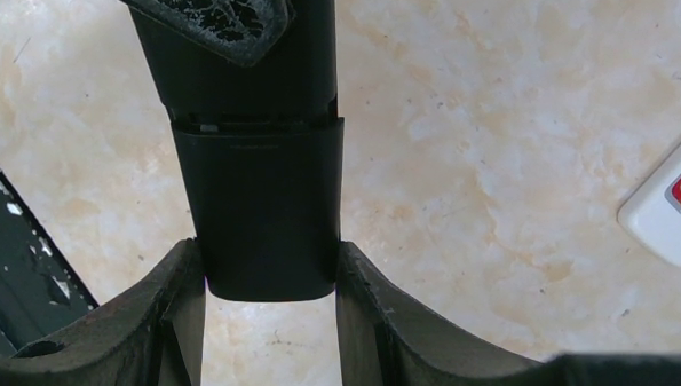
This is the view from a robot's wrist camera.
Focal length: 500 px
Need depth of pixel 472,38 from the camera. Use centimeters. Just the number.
31.2
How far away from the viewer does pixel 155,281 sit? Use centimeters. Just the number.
10.2
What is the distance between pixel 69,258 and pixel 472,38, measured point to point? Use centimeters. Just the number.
29.8
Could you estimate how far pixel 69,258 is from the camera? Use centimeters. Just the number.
31.7
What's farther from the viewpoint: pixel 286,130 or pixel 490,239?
pixel 490,239
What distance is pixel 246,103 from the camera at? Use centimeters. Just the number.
9.8
